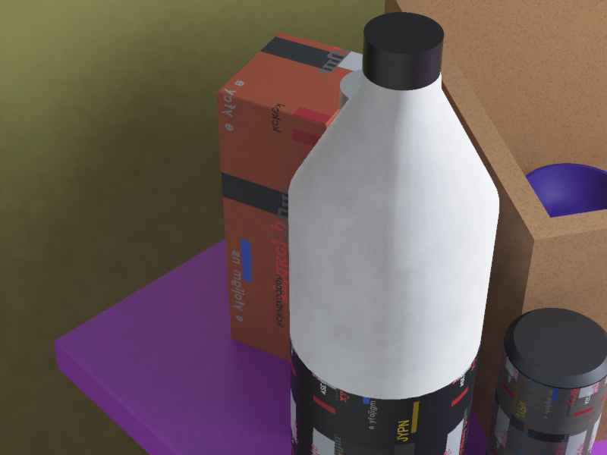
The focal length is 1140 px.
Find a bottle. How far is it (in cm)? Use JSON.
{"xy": [389, 260], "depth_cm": 44.2}
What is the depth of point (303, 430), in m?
0.539
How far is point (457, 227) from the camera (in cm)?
44.6
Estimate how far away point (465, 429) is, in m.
0.545
